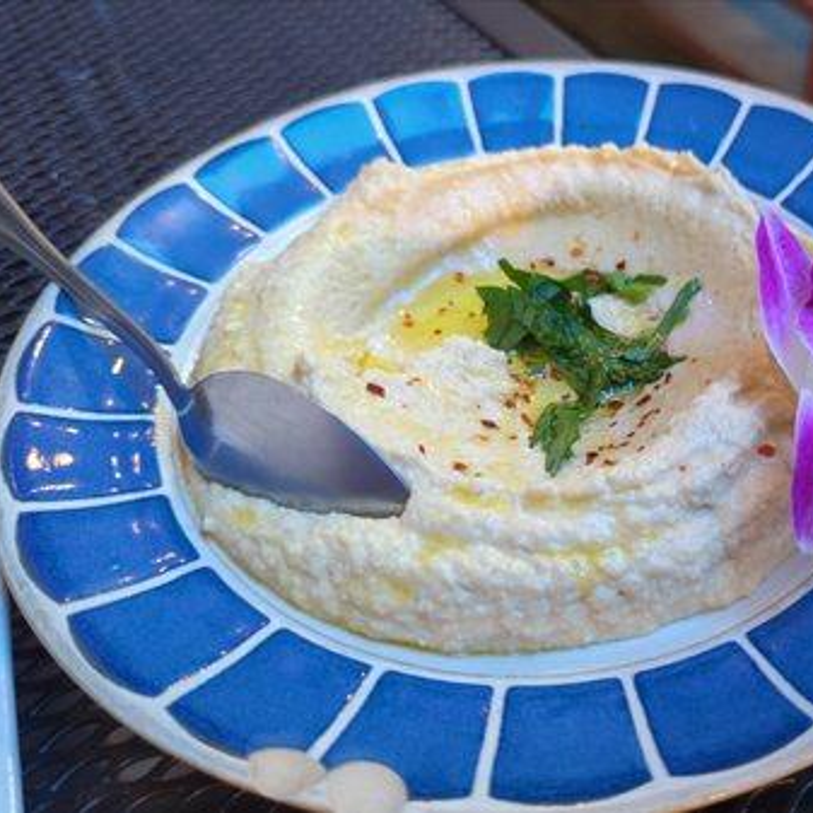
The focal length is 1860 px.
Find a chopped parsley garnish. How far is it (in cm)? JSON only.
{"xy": [577, 343], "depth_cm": 41.3}
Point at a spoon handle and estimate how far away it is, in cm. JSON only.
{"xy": [61, 271], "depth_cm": 39.2}
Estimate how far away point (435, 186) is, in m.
0.438
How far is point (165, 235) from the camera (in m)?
0.430
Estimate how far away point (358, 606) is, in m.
0.360
